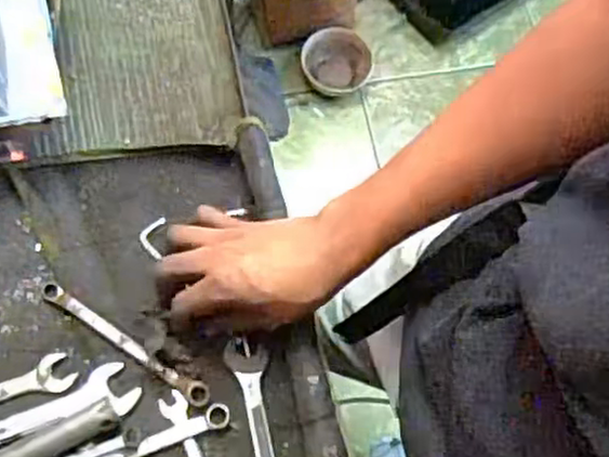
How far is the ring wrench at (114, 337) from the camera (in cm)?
59.5
